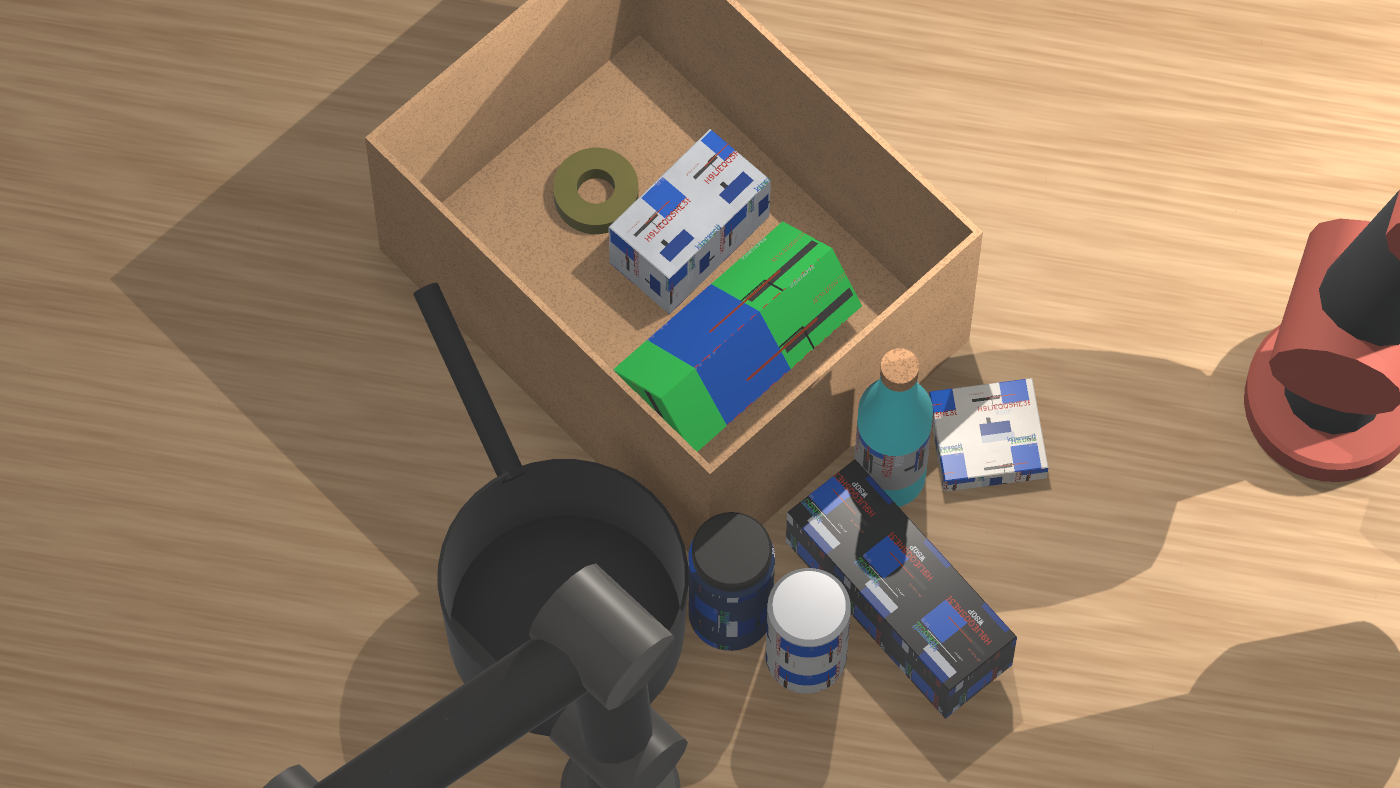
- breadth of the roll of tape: 0.07 meters
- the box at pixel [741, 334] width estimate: 0.09 meters
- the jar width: 0.07 meters
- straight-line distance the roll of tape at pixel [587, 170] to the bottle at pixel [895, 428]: 0.40 meters
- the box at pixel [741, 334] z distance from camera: 4.29 meters
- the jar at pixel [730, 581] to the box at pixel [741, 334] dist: 0.24 meters
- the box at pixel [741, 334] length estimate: 0.20 meters
